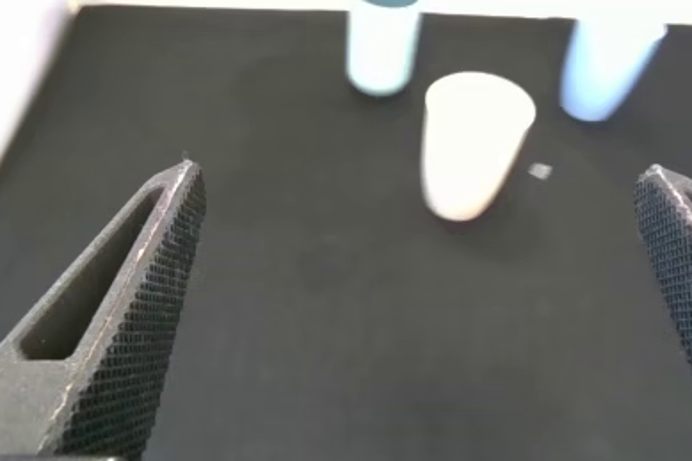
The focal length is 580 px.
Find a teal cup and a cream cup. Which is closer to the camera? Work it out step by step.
Teal cup: at (385, 34), depth ≈ 53.8 cm
Cream cup: at (475, 146), depth ≈ 41.1 cm
Comparison: 41.1 < 53.8
Closer to the camera: cream cup
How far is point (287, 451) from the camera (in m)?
0.342
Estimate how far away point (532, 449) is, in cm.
35.3
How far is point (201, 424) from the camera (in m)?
0.350
